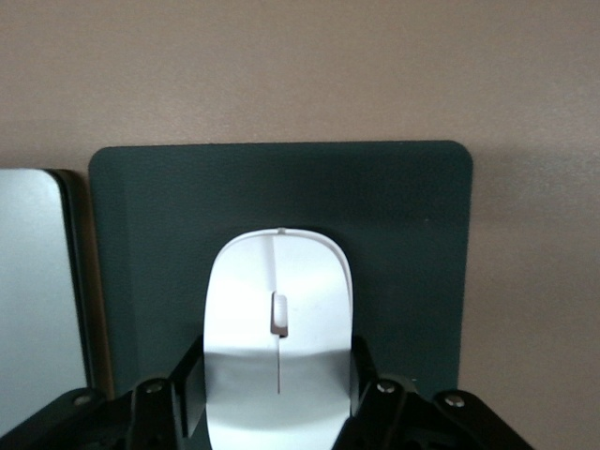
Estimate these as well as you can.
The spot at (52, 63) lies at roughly 14.9 centimetres from the camera.
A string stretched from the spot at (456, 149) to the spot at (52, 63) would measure 17.0 centimetres.
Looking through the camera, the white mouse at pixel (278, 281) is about 13.3 centimetres away.
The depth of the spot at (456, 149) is 14.7 centimetres.
